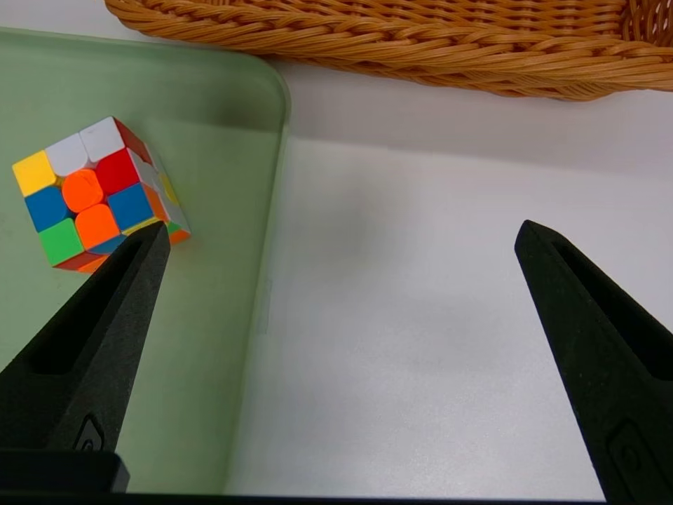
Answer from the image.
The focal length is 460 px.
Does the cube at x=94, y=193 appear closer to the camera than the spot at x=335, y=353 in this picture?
yes
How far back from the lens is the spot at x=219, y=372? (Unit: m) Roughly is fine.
Roughly 0.25 m.
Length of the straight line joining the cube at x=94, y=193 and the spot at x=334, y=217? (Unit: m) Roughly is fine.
Around 0.13 m.
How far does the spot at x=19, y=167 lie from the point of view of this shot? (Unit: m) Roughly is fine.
Estimated at 0.21 m.
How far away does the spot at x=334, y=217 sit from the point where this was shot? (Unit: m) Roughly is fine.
0.26 m or so.
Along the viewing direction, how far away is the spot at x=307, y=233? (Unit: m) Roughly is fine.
The depth is 0.26 m.
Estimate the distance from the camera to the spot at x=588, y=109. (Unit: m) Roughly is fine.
Approximately 0.27 m.
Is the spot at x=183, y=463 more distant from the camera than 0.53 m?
no
